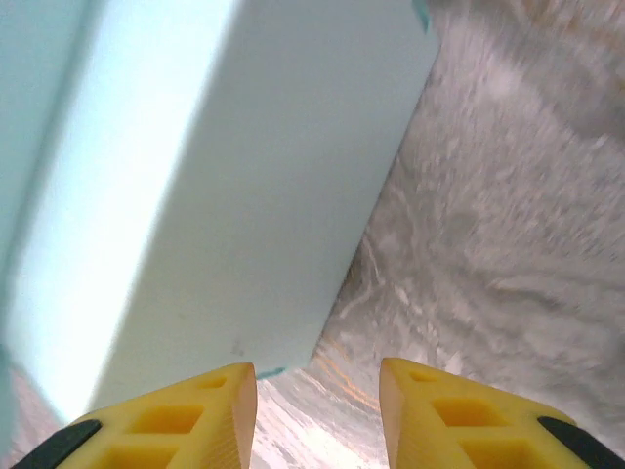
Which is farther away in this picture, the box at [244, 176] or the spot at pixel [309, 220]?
the spot at pixel [309, 220]
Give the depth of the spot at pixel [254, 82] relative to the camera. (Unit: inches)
3.5 inches
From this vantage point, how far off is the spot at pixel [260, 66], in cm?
8.8 centimeters
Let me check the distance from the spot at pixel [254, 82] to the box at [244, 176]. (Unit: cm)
2.3 centimeters
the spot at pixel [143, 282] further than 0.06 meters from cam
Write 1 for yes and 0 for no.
1
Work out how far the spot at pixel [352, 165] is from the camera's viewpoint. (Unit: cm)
13.6 centimeters
